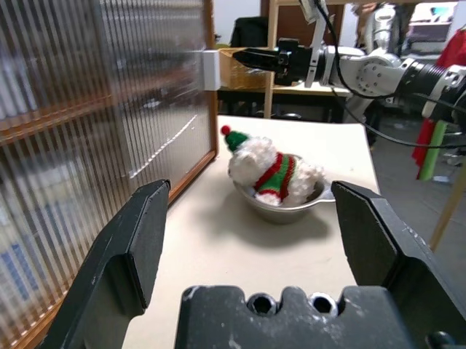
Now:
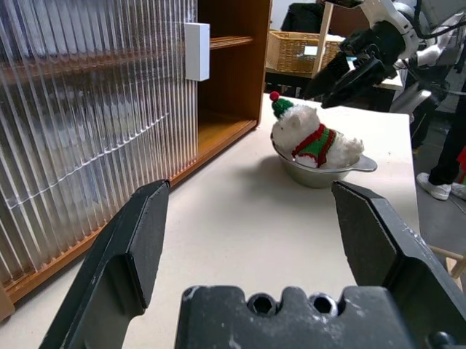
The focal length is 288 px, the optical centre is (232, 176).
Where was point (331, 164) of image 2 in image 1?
[294, 196]
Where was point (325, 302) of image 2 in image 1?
on the gripper
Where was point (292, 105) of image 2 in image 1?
[245, 139]
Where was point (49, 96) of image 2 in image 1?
out of view
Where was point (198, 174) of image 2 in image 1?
hidden
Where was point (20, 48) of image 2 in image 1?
out of view
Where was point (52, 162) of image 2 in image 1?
out of view
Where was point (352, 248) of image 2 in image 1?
on the gripper
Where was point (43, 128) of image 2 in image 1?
out of view
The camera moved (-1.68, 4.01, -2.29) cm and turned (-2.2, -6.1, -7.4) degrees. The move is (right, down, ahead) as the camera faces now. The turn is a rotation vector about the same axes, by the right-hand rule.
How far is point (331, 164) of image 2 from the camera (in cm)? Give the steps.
Match in image 1: (294, 196)
Lens distortion: small
Corrected for the turn = (294, 196) rotated by (2.2, 6.1, 7.4) degrees = (324, 195)
Disparity in y = 195 − 164 = 31 px
Pixels from centre = 195 − 176 = 19 px
Depth = (focal length × move down − pixels from centre × move ahead) / disparity = (288 × 4.01 − 19 × (-2.29)) / 31 = (1154.88 − (-43.51)) / 31 = 1198.39 / 31 = 38.7 cm
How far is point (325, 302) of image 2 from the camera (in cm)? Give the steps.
Match in image 1: it moves with the camera, so can't triangulate
Depth by eye ≈ 6.2 cm
